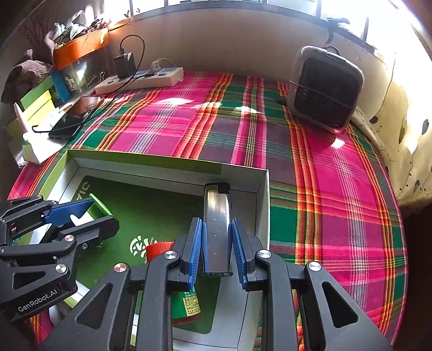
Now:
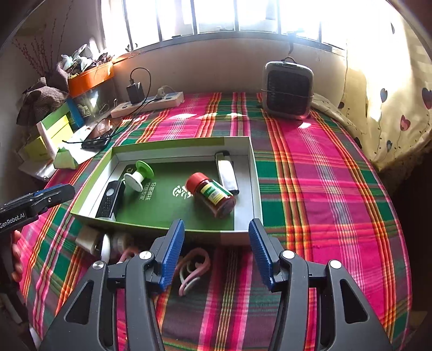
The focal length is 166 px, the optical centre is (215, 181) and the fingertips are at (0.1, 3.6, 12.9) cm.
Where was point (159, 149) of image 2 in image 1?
[126, 163]
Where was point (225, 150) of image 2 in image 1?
[222, 181]
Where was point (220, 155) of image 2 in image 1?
[213, 190]
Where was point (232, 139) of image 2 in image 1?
[233, 168]
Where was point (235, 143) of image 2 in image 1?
[238, 174]
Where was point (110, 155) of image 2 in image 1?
[65, 162]
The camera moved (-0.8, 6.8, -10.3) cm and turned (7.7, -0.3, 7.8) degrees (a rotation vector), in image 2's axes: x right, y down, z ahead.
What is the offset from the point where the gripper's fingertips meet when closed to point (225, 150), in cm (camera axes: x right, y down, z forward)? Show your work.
Match in image 1: (222, 181)
Lens distortion: small
Corrected for the turn = (222, 181) rotated by (-7.7, 0.3, -7.8) degrees = (224, 202)
Shift in y = 202 - 150 = 52 px
Pixels from centre = 202 - 181 = 21 px
Depth = (focal length * move down - pixels from centre * move ahead) / shift = (166 * 6.8 - 21 * (-10.3)) / 52 = (1128.8 - (-216.3)) / 52 = 1345.1 / 52 = 25.9 cm
Right of the camera = (x - centre x) * depth / focal length = (225 - 215) * 25.9 / 166 = 1.6 cm
Down from the camera = (y - centre y) * depth / focal length = (150 - 181) * 25.9 / 166 = -4.8 cm
From the fingertips = (right, down, depth) - fingertips = (1.6, -4.8, 25.9) - (0.1, 3.6, 12.9) = (1.5, -8.4, 13.0) cm
Is that point where the fingertips would close? no
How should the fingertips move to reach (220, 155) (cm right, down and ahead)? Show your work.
Match in image 1: (213, 190)
Lens distortion: small
Corrected for the turn = (213, 190) rotated by (-7.7, 0.3, -7.8) degrees = (217, 213)
Shift in y = 213 - 155 = 58 px
Pixels from centre = 213 - 181 = 32 px
Depth = (focal length * move down - pixels from centre * move ahead) / shift = (166 * 6.8 - 32 * (-10.3)) / 58 = (1128.8 - (-329.6)) / 58 = 1458.4 / 58 = 25.1 cm
Right of the camera = (x - centre x) * depth / focal length = (220 - 215) * 25.1 / 166 = 0.8 cm
Down from the camera = (y - centre y) * depth / focal length = (155 - 181) * 25.1 / 166 = -3.9 cm
From the fingertips = (right, down, depth) - fingertips = (0.8, -3.9, 25.1) - (0.1, 3.6, 12.9) = (0.7, -7.5, 12.2) cm
Is that point where the fingertips would close? no
